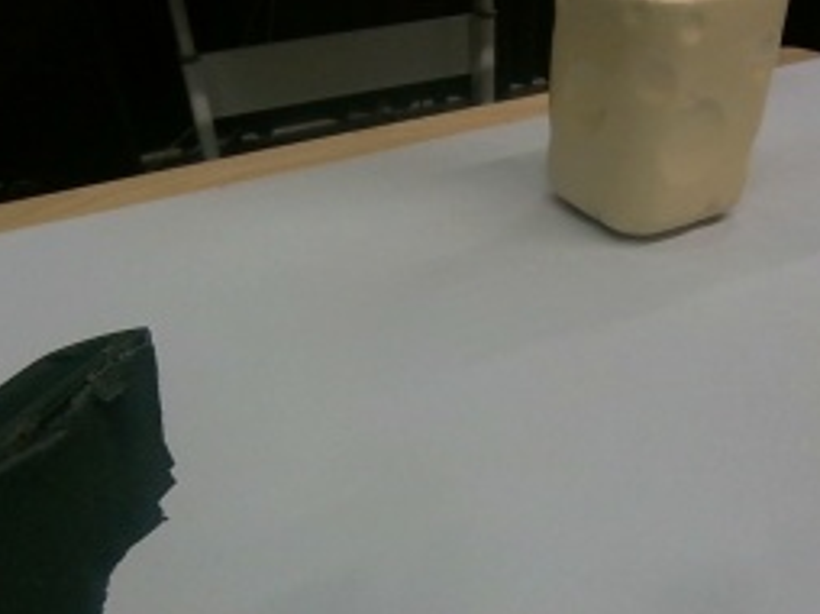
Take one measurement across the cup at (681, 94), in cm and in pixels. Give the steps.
Physical span: about 9.8 cm
Edge pixels: (549, 81), (761, 102)
Apparent span = sqrt((761 - 549)^2 + (102 - 81)^2) = 213 px
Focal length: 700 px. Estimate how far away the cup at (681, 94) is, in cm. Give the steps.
Distance = focal length * physical span / apparent span = 700 * 9.8 / 213 = 32.2 cm
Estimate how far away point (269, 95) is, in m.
1.70
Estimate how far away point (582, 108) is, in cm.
33.0
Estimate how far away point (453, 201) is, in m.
0.39
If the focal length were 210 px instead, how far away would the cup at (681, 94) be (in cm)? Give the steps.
Distance = focal length * physical span / apparent span = 210 * 9.8 / 213 = 9.7 cm
